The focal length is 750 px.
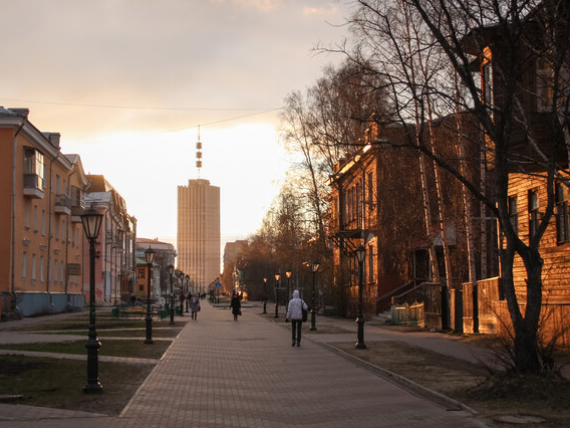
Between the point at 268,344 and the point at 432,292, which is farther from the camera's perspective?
the point at 432,292

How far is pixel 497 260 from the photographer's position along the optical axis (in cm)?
3102

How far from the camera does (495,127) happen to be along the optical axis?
12.8 metres

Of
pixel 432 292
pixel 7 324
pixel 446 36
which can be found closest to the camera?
pixel 446 36

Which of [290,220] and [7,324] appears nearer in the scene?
[7,324]

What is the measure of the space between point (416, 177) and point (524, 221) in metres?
9.55

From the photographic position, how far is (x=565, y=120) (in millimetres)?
12937

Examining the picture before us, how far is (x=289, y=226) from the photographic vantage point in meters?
50.1

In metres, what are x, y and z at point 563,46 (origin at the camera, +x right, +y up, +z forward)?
(4.87, 2.92, 13.01)

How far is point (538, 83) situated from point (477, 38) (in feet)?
20.4

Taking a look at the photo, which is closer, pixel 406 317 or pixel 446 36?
pixel 446 36

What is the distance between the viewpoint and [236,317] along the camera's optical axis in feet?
144

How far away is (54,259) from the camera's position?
5570cm

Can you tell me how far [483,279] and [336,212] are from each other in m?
28.6

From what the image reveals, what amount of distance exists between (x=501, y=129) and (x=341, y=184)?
3729cm

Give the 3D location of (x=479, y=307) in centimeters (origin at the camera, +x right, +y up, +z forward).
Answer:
(677, -327, 2605)

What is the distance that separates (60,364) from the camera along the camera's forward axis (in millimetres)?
17225

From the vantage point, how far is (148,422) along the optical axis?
404 inches

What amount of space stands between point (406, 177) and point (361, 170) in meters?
11.4

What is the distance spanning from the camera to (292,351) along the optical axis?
2261 cm

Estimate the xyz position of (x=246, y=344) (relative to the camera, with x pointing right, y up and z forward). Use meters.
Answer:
(-1.31, -4.43, 25.65)

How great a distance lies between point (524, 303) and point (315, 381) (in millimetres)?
9587

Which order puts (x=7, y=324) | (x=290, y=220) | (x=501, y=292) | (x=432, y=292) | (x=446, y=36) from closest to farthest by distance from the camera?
(x=446, y=36)
(x=501, y=292)
(x=432, y=292)
(x=7, y=324)
(x=290, y=220)
